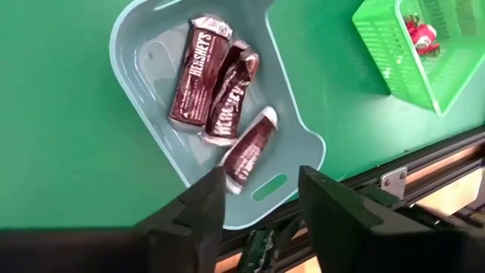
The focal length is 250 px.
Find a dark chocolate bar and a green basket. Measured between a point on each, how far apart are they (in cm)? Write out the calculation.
Dark chocolate bar: at (208, 45), depth ~ 18.0 cm
Green basket: at (418, 83), depth ~ 24.5 cm
Gap across the image ~ 20.3 cm
Depth gap = 24.5 - 18.0 = 6.5 cm
Distance = sqrt(gap across the image**2 + depth gap**2) = sqrt(20.3**2 + 6.5**2) = 21.3 cm
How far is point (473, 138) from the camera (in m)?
0.400
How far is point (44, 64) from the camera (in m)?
0.152
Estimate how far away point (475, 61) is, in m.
0.268
